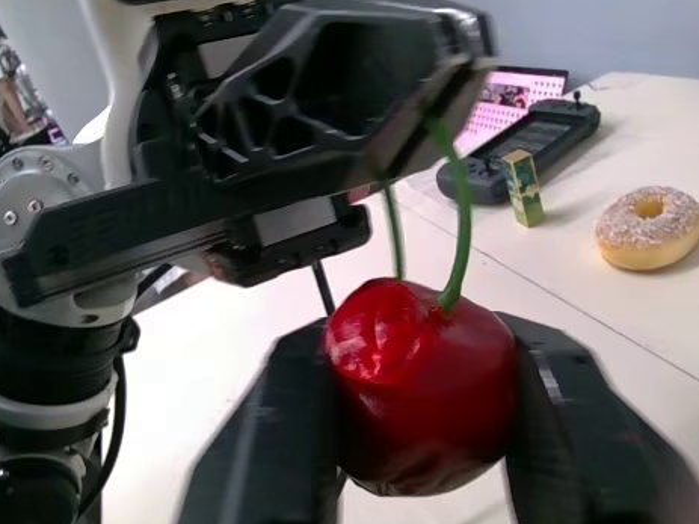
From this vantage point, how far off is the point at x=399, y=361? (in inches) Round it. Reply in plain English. From the viewpoint of this photo, the point at x=399, y=361 is 3 inches away.
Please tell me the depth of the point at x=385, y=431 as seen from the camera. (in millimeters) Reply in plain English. The distance from the camera to the point at x=385, y=431 is 73 millimeters.
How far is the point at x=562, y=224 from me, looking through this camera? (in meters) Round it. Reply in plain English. Looking through the camera, the point at x=562, y=224 is about 0.54 meters away.
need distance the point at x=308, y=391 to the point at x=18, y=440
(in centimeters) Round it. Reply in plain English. Between the point at x=308, y=391 and the point at x=18, y=440, the distance is 24 centimeters.
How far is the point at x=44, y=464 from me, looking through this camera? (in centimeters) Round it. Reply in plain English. The distance between the lens and the point at x=44, y=464 is 26 centimeters.
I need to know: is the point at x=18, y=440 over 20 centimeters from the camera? yes
